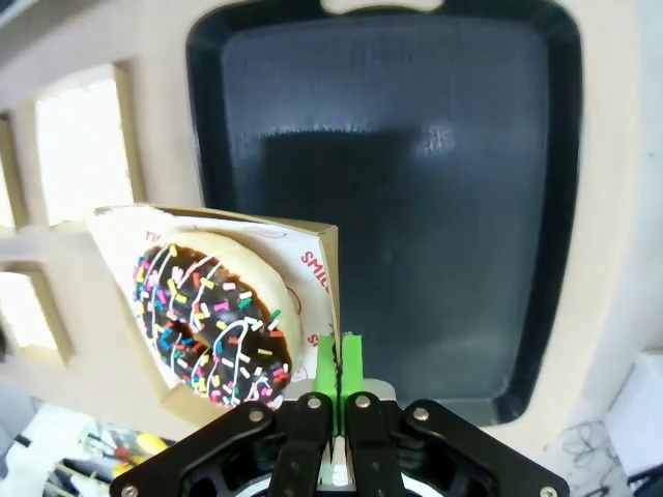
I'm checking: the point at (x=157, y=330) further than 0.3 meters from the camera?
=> no
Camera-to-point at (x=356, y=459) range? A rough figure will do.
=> 0.08 meters
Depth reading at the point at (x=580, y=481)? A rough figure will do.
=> 1.58 meters
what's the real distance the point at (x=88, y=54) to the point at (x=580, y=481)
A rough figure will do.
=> 2.61 meters
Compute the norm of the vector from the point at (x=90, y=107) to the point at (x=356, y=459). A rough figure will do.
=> 0.36 meters
